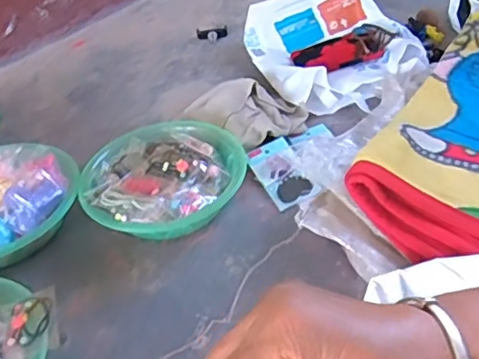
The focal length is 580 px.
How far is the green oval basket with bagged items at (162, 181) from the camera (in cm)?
89.0
